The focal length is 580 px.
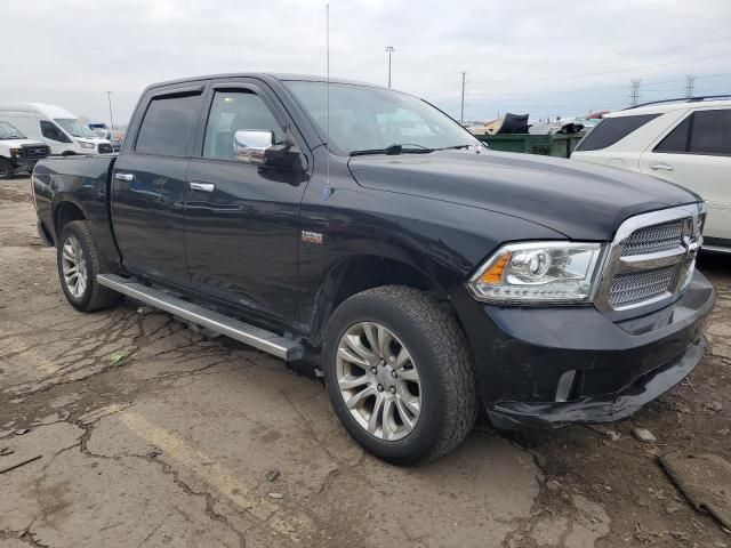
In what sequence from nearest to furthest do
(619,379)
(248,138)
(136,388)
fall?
(619,379) → (248,138) → (136,388)

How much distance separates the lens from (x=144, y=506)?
254 cm

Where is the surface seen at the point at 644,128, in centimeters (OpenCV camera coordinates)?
(313, -163, 645)

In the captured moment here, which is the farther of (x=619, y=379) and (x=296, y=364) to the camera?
(x=296, y=364)

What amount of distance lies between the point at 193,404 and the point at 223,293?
70cm

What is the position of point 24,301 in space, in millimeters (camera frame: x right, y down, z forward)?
(-3361, 276, 5676)

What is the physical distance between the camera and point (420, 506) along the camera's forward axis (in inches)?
100

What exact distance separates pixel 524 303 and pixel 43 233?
5024 mm

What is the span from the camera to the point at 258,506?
100.0 inches

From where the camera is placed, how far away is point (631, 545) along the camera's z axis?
229 cm

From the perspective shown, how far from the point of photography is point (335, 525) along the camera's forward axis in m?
2.42

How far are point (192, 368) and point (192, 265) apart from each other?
75 centimetres

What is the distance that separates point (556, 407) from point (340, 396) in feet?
3.56

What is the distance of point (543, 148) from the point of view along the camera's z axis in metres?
9.84

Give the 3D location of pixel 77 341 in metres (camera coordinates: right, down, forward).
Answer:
(-2.27, 0.54, 4.54)

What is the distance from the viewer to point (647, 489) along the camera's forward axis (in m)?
2.65

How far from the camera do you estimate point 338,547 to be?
230 cm

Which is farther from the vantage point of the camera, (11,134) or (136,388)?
(11,134)

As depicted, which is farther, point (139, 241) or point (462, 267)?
point (139, 241)

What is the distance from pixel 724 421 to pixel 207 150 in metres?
3.51

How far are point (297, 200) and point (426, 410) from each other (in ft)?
4.21

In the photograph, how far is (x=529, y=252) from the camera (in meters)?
2.28

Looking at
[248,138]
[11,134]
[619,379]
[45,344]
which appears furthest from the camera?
[11,134]
